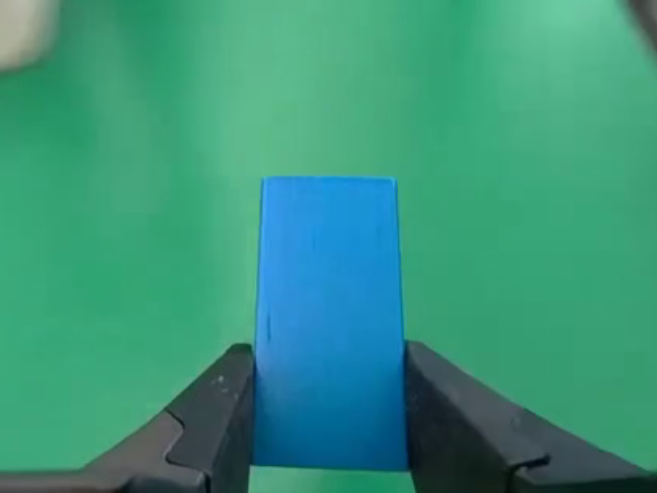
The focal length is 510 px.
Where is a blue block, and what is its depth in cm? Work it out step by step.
Position in the image: (329, 332)
Edge pixels: (330, 178), (330, 467)
Span in the image = 467 - 178 = 289 px
Physical span ≈ 5.8 cm
Distance from the camera = focal length · physical span / span in the image = 510 · 5.8 / 289 = 10.2 cm
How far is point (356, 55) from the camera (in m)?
0.27
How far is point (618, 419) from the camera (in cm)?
17.9
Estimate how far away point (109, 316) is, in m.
0.22
